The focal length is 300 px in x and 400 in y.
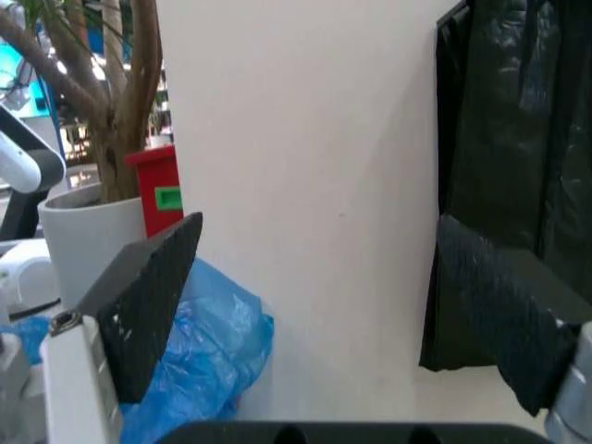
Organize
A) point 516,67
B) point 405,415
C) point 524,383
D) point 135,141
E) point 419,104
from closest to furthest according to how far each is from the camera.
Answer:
point 524,383 → point 516,67 → point 419,104 → point 405,415 → point 135,141

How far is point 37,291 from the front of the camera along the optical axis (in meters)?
1.39

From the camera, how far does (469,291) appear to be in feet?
0.34

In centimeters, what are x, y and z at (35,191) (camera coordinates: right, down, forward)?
(-126.8, -12.1, 147.0)

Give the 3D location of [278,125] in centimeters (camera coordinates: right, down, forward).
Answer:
(-2.2, -11.7, 47.7)

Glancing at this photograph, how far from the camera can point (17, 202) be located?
4.920 ft

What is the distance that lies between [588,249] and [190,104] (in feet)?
2.03

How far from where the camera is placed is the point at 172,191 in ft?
2.21

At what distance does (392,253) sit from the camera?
50.4 cm

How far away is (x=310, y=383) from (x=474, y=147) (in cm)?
40.6

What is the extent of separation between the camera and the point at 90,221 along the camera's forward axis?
2.367 feet

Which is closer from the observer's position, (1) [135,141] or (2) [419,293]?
(2) [419,293]

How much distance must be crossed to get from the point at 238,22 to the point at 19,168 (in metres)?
1.53

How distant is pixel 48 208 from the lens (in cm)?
74.7

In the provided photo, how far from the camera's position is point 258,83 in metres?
0.47

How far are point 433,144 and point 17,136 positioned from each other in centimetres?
189.0

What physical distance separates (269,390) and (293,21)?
489 millimetres

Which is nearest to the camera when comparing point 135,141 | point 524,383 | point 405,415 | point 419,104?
point 524,383

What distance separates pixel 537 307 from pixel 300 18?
441mm

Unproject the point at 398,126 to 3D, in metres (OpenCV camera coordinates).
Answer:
(0.163, -0.113, 0.461)

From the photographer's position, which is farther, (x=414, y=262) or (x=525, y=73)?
(x=414, y=262)

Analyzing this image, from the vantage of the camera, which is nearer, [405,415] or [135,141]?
[405,415]

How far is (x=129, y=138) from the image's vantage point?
33.52 inches
